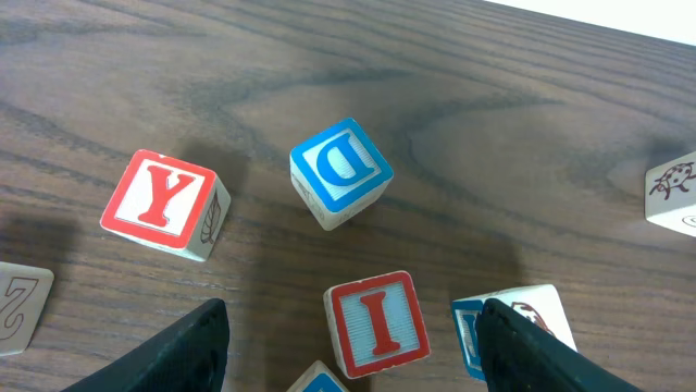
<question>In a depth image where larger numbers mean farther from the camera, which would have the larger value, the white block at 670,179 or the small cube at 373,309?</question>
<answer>the white block</answer>
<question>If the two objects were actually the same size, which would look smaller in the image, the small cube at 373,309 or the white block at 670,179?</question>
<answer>the white block</answer>
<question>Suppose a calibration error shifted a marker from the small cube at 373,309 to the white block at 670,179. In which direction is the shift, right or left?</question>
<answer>right</answer>
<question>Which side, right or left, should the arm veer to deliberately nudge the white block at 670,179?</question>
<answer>right</answer>
